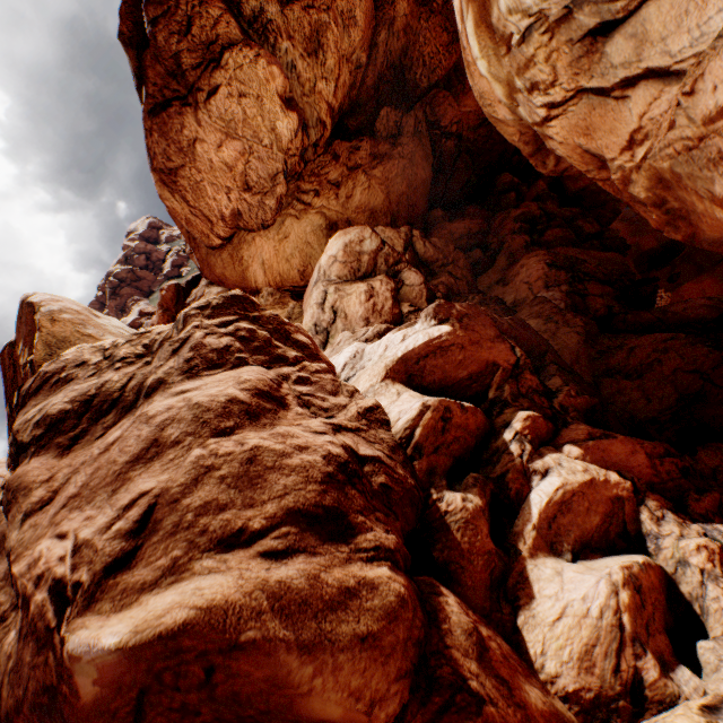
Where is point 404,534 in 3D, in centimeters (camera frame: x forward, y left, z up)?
(998, -120, -479)

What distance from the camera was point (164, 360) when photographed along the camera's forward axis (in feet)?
43.8

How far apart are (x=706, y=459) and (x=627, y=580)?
940cm

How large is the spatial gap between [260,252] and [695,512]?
1217 inches

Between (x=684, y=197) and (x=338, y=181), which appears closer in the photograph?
(x=684, y=197)

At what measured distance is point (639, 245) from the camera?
96.9 feet

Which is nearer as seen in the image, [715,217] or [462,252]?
[715,217]

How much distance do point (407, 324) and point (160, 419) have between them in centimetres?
1030

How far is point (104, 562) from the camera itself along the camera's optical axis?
7707 millimetres

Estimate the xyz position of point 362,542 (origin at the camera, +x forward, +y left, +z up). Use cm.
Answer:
(821, -1, -412)

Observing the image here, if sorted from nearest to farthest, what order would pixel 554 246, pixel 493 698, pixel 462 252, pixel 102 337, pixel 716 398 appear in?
1. pixel 493 698
2. pixel 716 398
3. pixel 102 337
4. pixel 554 246
5. pixel 462 252

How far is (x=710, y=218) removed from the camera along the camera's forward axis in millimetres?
8914

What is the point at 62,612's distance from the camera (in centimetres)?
726

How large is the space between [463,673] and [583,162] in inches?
569

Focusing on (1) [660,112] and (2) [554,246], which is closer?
(1) [660,112]

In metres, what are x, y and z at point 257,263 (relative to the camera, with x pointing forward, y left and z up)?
(31.64, 9.15, 8.55)

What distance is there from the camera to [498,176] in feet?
122

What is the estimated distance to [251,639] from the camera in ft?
20.8

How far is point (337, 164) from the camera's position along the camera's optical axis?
1237 inches

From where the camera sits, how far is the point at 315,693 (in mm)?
6453

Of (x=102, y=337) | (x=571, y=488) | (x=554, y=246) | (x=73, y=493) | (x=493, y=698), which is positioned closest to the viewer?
(x=493, y=698)

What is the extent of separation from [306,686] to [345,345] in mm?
14354

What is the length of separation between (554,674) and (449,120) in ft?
120
